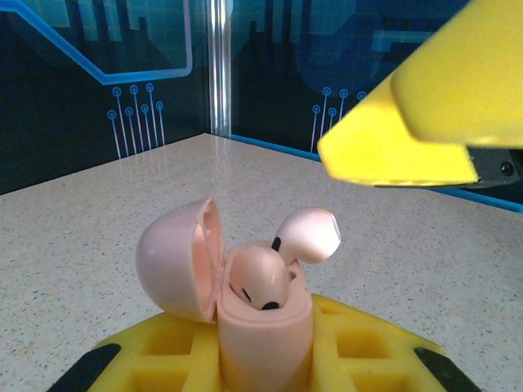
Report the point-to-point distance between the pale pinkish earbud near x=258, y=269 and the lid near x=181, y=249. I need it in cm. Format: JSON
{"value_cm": 1.6}

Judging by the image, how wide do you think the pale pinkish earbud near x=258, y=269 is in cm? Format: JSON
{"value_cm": 1.2}

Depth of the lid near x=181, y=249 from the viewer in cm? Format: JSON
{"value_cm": 5.9}

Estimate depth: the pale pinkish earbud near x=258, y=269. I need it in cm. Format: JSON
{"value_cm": 6.4}

